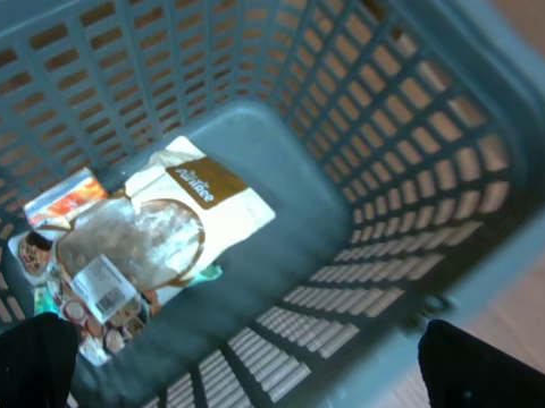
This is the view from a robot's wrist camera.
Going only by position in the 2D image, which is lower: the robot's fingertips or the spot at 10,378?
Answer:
In the 2D image, the spot at 10,378 appears lower than the robot's fingertips.
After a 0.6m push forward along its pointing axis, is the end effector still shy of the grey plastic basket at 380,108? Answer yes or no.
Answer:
No
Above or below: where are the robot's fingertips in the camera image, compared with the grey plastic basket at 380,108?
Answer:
In the camera image, the robot's fingertips are below the grey plastic basket at 380,108.
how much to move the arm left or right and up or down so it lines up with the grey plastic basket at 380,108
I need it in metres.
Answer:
Jog 0.121m right and 0.006m up.
